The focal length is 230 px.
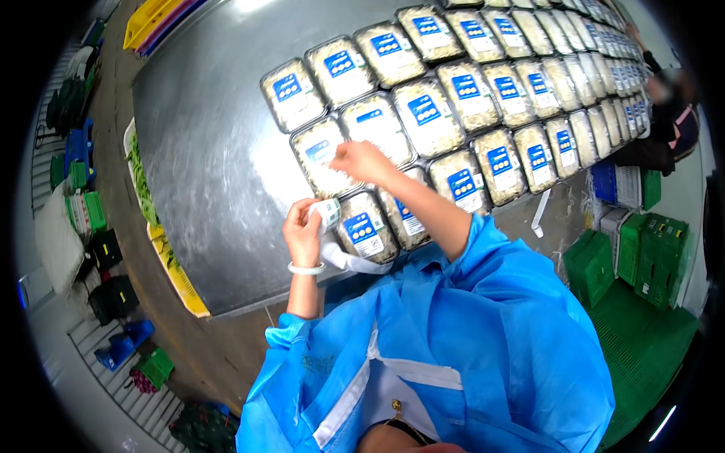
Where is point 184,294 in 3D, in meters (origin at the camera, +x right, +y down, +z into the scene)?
(-0.966, 0.348, 0.907)

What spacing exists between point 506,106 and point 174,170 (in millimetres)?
971

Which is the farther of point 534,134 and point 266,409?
point 534,134

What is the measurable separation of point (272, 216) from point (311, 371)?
0.458 m

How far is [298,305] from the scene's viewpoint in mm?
393

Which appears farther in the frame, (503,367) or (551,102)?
(551,102)

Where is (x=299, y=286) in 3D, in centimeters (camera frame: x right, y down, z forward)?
(-12.1, 10.2, 39.2)

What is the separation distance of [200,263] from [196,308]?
0.557m

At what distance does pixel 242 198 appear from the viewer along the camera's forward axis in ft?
1.886

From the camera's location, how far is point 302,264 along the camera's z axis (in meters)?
0.391

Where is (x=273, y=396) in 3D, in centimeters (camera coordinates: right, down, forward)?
(-10.8, 19.2, 19.8)

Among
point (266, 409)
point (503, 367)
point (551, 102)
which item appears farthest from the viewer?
point (551, 102)

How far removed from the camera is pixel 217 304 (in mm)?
660

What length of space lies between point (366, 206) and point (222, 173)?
0.427 meters

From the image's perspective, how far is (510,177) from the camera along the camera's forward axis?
1.583 feet

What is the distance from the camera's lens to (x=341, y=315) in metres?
0.297

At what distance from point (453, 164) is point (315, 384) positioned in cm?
49.0

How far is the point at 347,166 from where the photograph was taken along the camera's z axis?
37.7 cm

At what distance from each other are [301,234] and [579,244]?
1977 millimetres

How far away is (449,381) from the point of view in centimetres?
13.0

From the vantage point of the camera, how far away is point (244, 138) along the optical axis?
52.8 cm

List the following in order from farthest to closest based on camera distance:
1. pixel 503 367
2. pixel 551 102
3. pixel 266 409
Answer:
pixel 551 102
pixel 266 409
pixel 503 367

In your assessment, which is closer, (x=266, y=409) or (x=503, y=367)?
(x=503, y=367)
